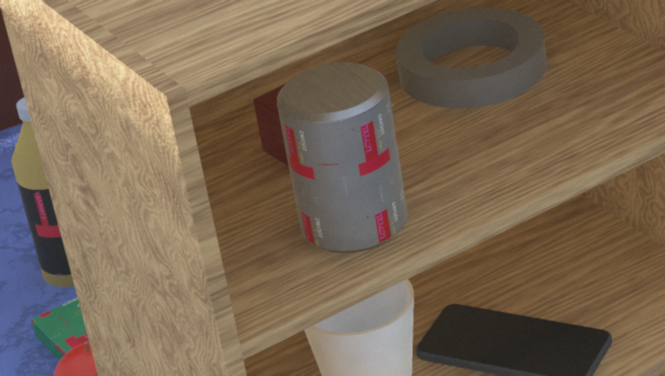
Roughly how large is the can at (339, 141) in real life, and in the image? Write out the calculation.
Real span ≈ 12.8 cm
Edges: (327, 63), (356, 251)
Apparent span = √((356 − 327)² + (251 − 63)²) = 190 px
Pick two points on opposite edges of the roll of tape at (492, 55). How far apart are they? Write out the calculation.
Real span ≈ 11.1 cm
Edges: (398, 66), (545, 49)
Apparent span = √((545 − 398)² + (66 − 49)²) = 148 px
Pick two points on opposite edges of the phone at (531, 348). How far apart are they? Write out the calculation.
Real span ≈ 14.2 cm
Edges: (427, 330), (600, 361)
Apparent span = √((600 − 427)² + (361 − 330)²) = 176 px
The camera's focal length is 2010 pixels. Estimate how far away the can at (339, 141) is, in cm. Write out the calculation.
Distance from the camera = focal length × real span ÷ apparent span = 2010 × 12.8 ÷ 190 = 135.4 cm
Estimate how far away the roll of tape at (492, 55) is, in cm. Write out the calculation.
Distance from the camera = focal length × real span ÷ apparent span = 2010 × 11.1 ÷ 148 = 150.8 cm
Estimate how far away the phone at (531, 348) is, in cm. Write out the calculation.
Distance from the camera = focal length × real span ÷ apparent span = 2010 × 14.2 ÷ 176 = 162.2 cm
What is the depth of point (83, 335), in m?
1.962
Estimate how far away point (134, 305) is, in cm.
140.7
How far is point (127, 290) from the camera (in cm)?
140.7
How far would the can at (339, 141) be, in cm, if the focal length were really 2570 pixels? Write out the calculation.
Distance from the camera = focal length × real span ÷ apparent span = 2570 × 12.8 ÷ 190 = 173.1 cm
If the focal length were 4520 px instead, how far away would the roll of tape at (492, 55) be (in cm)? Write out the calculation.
Distance from the camera = focal length × real span ÷ apparent span = 4520 × 11.1 ÷ 148 = 339.0 cm
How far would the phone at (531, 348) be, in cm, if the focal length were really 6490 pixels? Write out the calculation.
Distance from the camera = focal length × real span ÷ apparent span = 6490 × 14.2 ÷ 176 = 523.6 cm
